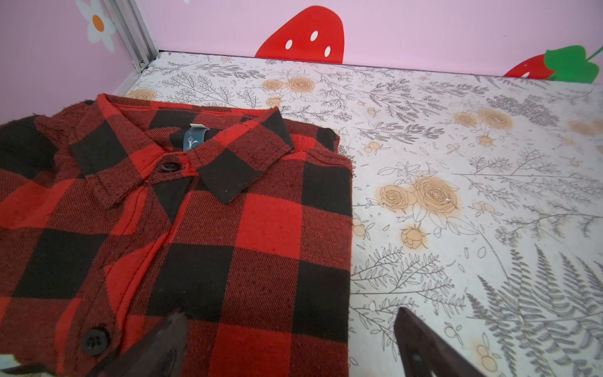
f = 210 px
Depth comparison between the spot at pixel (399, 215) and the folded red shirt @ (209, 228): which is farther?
Looks like the spot at pixel (399, 215).
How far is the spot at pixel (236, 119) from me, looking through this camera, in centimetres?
I'd estimate 19.2 cm.
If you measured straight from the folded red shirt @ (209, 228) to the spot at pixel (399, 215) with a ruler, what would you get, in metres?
0.155 m or so.
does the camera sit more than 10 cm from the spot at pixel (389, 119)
Yep.
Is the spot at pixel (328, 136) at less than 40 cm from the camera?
Yep.
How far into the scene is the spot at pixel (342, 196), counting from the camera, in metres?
Close to 0.155 m.
